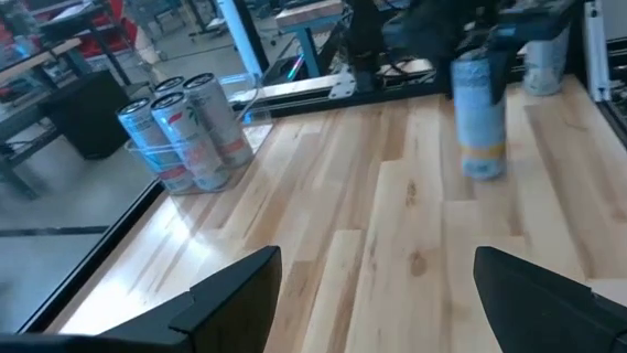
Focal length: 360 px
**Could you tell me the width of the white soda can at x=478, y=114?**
The width of the white soda can at x=478, y=114 is 2.1 inches.

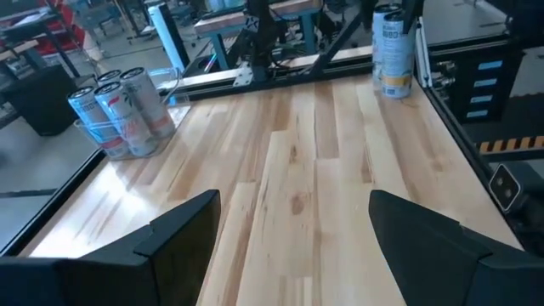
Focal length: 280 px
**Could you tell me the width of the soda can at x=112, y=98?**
The width of the soda can at x=112, y=98 is 2.1 inches.

